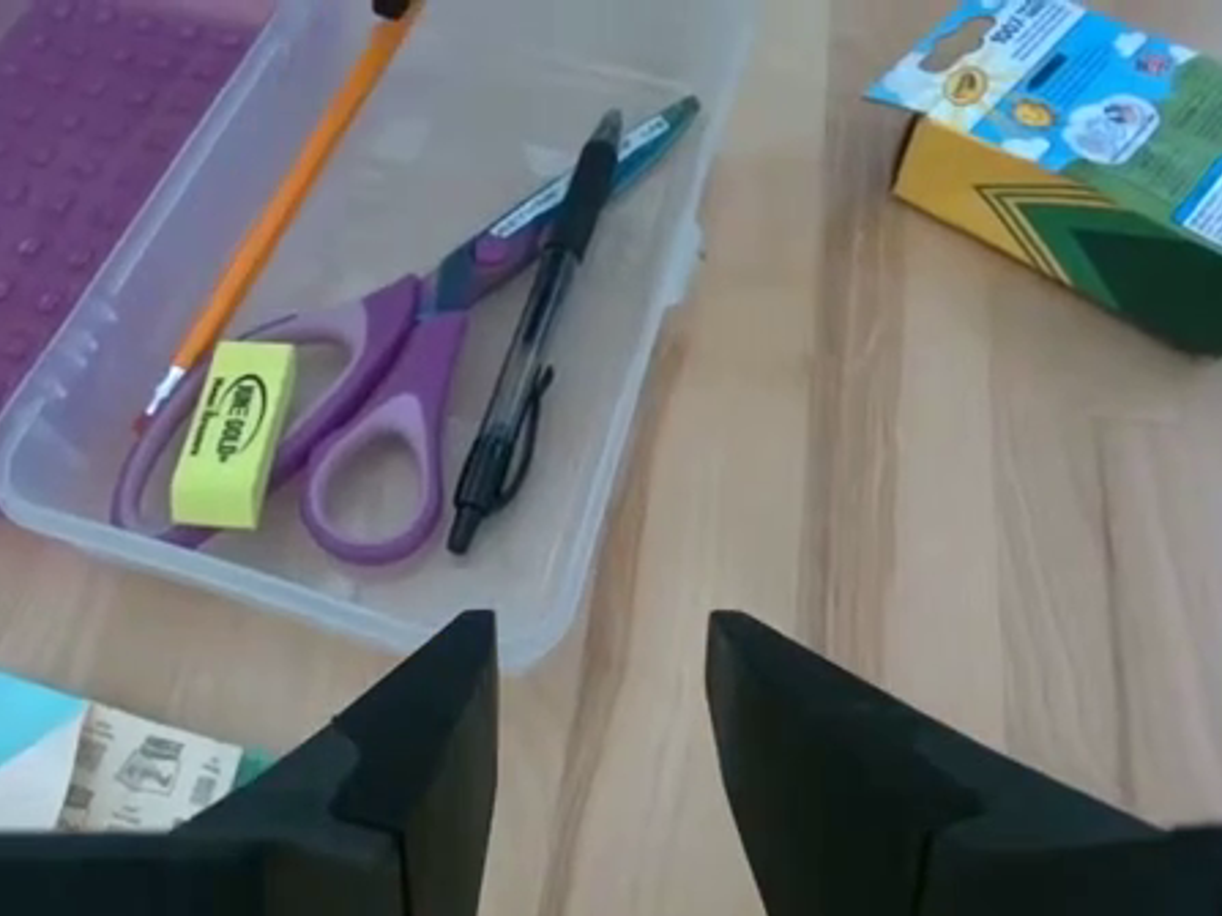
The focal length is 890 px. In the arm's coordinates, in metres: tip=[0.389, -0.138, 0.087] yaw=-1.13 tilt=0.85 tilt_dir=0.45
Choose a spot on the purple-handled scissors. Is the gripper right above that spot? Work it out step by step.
Purple-handled scissors: at (362, 411)
Where the gripper would land: (578, 792)
Error right in the image ≈ -0.052 m
Error up in the image ≈ 0.090 m
Image right, in the arm's axes = (cos(yaw), sin(yaw)) = (cos(-1.13), sin(-1.13)) = (0.427, -0.904)
Image up, in the arm's axes = (-sin(yaw), cos(yaw)) = (0.904, 0.427)
Move = error right × image right + error up × image up = -0.052 × (0.427, -0.904) + 0.090 × (0.904, 0.427) = (0.059, 0.085) m
New position = tip + move = (0.389, -0.138) + (0.059, 0.085) = (0.448, -0.053) m
Length of the move = √(0.059² + 0.085²) = 0.103 m
Lined up (within 0.02 m)? 0.103 ≥ 0.02, so no
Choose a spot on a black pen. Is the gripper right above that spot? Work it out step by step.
Black pen: at (526, 359)
Where the gripper would land: (578, 792)
Error right in the image ≈ -0.010 m
Error up in the image ≈ 0.104 m
Image right, in the arm's axes = (cos(yaw), sin(yaw)) = (cos(-1.13), sin(-1.13)) = (0.427, -0.904)
Image up, in the arm's axes = (-sin(yaw), cos(yaw)) = (0.904, 0.427)
Move = error right × image right + error up × image up = -0.010 × (0.427, -0.904) + 0.104 × (0.904, 0.427) = (0.090, 0.053) m
New position = tip + move = (0.389, -0.138) + (0.090, 0.053) = (0.479, -0.085) m
Length of the move = √(0.090² + 0.053²) = 0.104 m
Lined up (within 0.02 m)? 0.104 ≥ 0.02, so no
